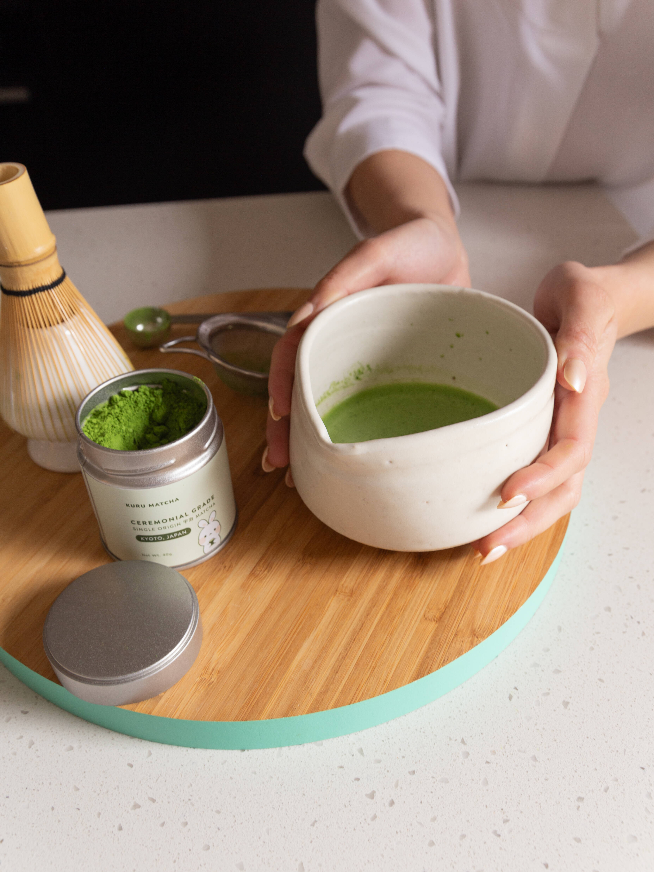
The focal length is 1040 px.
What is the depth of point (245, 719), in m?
0.421
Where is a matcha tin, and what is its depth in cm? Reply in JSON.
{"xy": [160, 482], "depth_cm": 43.3}
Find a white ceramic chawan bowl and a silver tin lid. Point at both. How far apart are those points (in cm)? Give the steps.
White ceramic chawan bowl: at (432, 459), depth ≈ 40.6 cm
Silver tin lid: at (123, 631), depth ≈ 42.8 cm
Offset in the image plane ≈ 14.4 cm
Depth offset = 42.8 - 40.6 = 2.2 cm
Distance = sqrt(offset in the image plane^2 + depth offset^2) = sqrt(14.4^2 + 2.2^2) = 14.6 cm
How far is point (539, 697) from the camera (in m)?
0.450
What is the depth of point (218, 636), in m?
0.449
